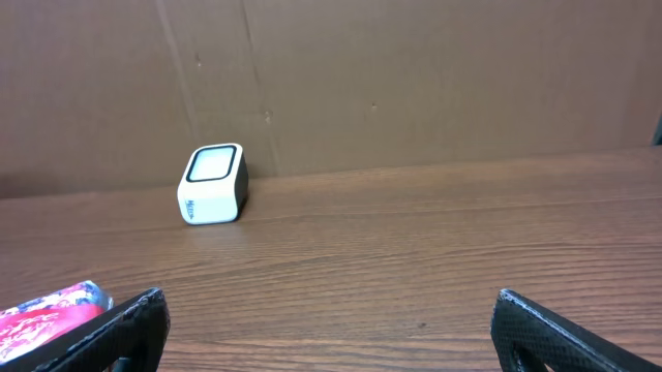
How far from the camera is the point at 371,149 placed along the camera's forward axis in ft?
2.030

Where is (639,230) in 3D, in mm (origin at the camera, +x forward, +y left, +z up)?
(378, -355, -53)

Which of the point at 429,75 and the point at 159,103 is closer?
the point at 429,75

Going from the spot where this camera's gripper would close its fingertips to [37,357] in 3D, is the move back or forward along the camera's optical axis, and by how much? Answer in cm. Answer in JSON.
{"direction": "back", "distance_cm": 3.6}

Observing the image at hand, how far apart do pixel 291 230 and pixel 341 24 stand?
1.098 feet

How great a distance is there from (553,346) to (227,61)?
604 millimetres

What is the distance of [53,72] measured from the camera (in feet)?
2.020

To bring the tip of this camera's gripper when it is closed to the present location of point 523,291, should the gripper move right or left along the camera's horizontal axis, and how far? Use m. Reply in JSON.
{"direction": "right", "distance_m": 0.189}

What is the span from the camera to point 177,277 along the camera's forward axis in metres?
0.410

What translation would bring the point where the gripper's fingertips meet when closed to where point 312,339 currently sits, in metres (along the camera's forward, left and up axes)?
(0.208, 0.013, -0.106)

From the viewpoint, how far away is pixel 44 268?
465 mm

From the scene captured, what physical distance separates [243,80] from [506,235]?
47.4cm

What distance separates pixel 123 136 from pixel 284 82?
0.348 m

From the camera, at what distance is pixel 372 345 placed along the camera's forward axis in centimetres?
29.0

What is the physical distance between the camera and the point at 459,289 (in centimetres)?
33.3

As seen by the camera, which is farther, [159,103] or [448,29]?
[159,103]

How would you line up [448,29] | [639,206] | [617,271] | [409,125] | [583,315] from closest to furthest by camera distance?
[583,315] → [617,271] → [639,206] → [448,29] → [409,125]

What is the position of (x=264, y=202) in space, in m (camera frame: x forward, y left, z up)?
(0.564, 0.107, -0.029)

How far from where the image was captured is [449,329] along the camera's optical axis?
294mm

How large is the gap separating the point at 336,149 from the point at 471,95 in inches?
9.76

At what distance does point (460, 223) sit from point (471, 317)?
15.7cm

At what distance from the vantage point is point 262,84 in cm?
58.7

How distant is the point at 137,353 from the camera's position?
0.082 metres

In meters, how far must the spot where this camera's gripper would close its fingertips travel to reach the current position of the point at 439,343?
0.233

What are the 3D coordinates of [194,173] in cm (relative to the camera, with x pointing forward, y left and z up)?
(52.6, 20.9, 1.8)

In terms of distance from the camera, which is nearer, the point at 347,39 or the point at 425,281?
the point at 425,281

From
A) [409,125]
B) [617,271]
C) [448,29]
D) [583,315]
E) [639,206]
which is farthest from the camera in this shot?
[409,125]
